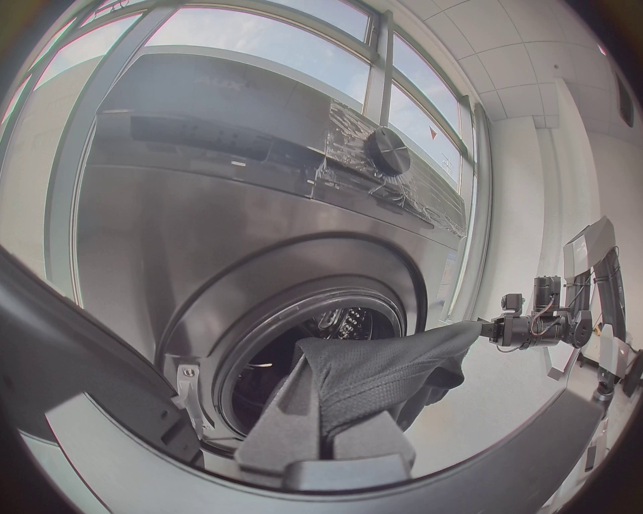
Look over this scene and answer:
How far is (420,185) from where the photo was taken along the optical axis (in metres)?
0.219

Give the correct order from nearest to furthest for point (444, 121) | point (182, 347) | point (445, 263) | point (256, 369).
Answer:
point (182, 347) < point (445, 263) < point (256, 369) < point (444, 121)

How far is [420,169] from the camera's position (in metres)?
0.223

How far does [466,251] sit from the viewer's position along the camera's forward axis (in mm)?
1609

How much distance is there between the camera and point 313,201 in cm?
15.4

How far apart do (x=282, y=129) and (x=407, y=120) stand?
1515 millimetres

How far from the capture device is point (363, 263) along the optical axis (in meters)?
0.210

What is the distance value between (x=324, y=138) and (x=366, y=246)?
0.411ft

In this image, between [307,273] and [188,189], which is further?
[307,273]

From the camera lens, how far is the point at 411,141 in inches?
43.37

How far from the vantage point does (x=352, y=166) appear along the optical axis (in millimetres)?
157

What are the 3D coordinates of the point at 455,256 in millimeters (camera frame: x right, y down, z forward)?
(300, -1, 330)

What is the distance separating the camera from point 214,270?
0.129 metres

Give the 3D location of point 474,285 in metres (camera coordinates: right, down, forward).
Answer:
(1.730, 0.323, 1.558)

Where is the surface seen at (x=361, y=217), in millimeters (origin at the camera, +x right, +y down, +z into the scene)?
(43, -42, 182)

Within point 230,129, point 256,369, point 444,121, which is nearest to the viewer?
point 230,129

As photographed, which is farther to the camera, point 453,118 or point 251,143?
point 453,118

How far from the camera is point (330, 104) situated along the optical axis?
145mm

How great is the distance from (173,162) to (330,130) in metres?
0.139

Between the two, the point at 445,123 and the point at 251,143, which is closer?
the point at 251,143

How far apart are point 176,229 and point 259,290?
0.089 meters

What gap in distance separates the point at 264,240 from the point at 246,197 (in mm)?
39

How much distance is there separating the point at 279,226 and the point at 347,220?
0.231ft
